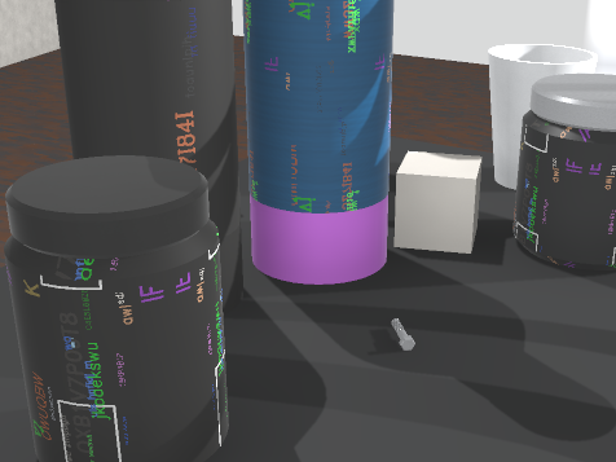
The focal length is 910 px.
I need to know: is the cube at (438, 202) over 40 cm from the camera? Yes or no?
yes
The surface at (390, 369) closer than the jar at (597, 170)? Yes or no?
yes
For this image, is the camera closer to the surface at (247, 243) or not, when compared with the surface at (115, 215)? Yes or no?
no
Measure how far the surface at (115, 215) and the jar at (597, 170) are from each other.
about 28.2 cm
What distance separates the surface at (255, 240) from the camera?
about 49.6 cm
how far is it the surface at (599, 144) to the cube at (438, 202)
about 9.6 cm
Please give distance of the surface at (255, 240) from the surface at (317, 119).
about 8.3 cm
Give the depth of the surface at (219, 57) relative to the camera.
about 40.7 cm
